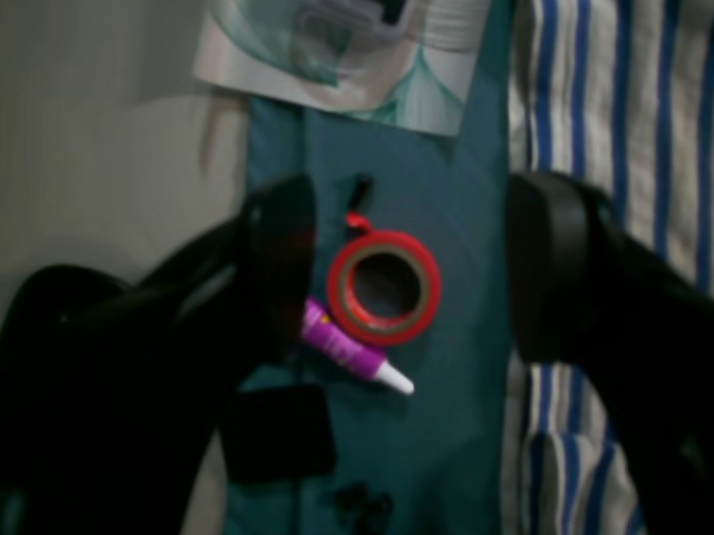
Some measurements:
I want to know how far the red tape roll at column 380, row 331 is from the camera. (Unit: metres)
Looks like 0.191 metres.
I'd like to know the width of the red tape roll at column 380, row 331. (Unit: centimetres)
Around 4.8 centimetres across.
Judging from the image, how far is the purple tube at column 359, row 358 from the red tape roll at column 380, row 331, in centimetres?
Around 1.6 centimetres, point to point.
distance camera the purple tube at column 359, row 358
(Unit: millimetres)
193 millimetres or so.
